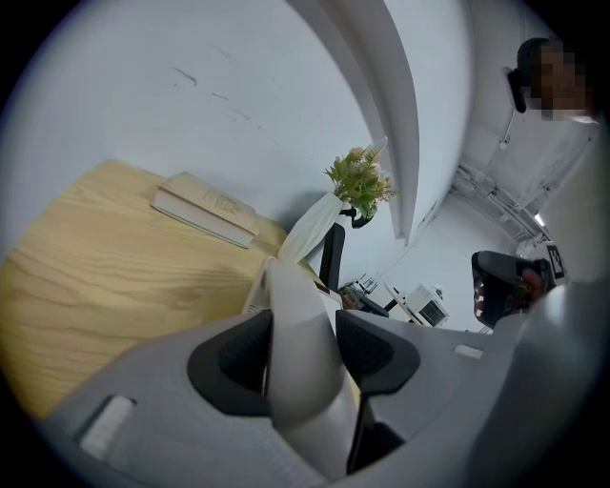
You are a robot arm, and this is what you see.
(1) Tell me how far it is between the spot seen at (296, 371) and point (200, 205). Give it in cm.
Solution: 29.2 centimetres
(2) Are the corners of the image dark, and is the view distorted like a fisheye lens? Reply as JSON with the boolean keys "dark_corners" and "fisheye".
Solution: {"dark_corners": true, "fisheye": true}
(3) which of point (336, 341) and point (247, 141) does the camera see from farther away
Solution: Point (247, 141)
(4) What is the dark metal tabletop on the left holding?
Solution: The tabletop is light wood, not dark metal; it holds a book.
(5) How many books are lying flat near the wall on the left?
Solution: One
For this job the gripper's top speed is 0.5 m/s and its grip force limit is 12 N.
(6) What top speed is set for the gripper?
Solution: 0.5 m/s
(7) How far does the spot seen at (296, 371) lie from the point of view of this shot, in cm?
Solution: 6.6 centimetres
